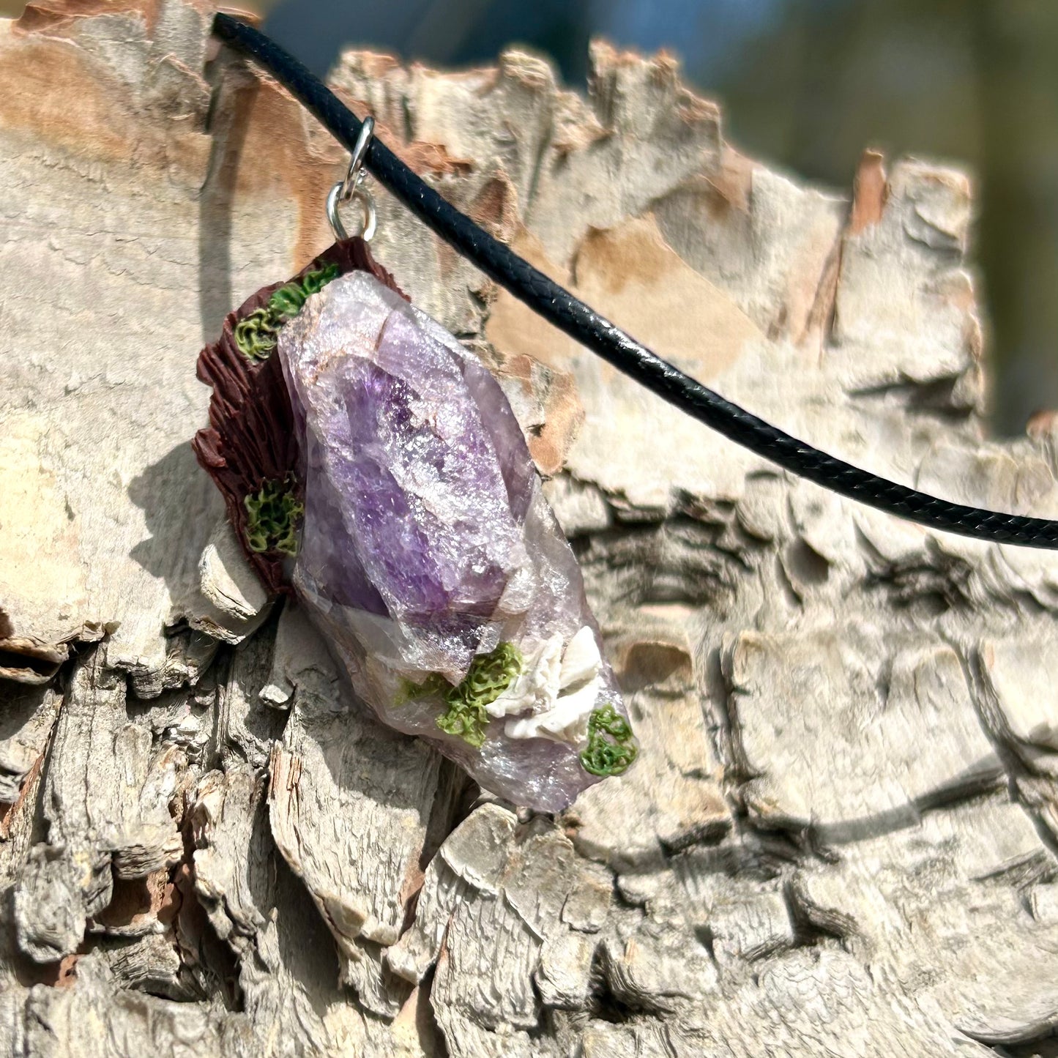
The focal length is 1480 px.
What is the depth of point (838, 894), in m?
0.101
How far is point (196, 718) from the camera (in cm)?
10.4
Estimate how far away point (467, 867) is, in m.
0.098
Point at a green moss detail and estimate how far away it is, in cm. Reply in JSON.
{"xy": [471, 692], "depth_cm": 9.6}
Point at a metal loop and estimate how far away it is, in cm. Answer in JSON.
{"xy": [354, 187], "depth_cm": 10.1}
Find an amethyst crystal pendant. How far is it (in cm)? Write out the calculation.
Location: (432, 547)
Edges: (304, 276), (563, 805)
Span in the image = sqrt((563 - 304)^2 + (805 - 276)^2) = 589 px
Actual span ≈ 3.8 cm
Distance = focal length * actual span / span in the image = 1480 * 3.8 / 589 = 9.5 cm
